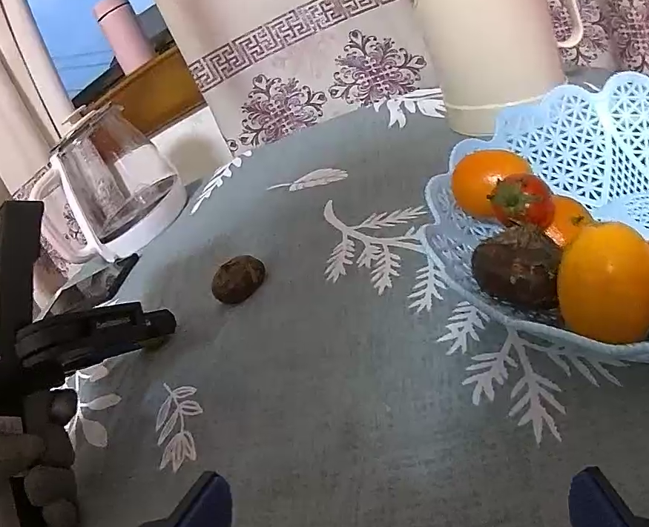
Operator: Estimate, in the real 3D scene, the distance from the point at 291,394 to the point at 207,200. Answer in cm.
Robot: 40.3 centimetres
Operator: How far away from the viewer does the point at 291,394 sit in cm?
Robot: 21.8 centimetres
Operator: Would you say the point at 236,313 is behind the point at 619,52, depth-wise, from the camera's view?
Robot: no
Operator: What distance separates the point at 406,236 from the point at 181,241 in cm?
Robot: 29.3 centimetres
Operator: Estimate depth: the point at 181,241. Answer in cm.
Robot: 49.3 centimetres
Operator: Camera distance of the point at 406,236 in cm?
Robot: 29.0 centimetres
